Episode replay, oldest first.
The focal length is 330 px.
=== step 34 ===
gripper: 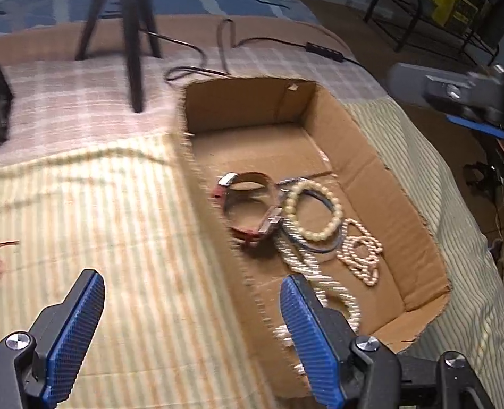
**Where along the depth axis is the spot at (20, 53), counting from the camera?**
321 millimeters

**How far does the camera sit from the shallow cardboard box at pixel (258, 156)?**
327 millimeters

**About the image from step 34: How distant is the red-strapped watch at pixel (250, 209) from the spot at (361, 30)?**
1823 millimeters

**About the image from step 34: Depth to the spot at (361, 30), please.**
1655 millimeters

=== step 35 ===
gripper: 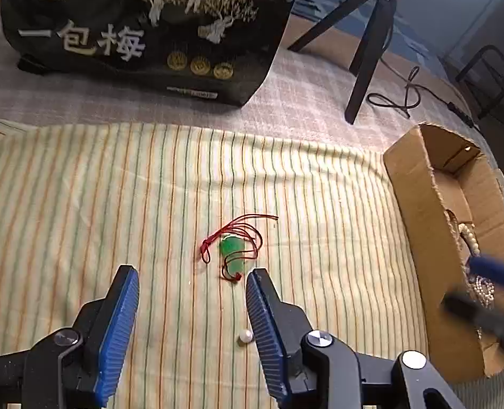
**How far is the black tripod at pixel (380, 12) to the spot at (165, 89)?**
253 millimeters

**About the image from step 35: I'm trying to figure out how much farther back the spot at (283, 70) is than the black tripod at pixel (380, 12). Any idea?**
70 millimeters

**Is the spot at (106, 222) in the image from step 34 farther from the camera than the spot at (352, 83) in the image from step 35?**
no

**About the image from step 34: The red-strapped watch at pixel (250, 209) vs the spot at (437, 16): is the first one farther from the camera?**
no

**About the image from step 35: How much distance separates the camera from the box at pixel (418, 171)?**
295 millimeters

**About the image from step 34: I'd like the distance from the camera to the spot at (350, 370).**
77 millimeters

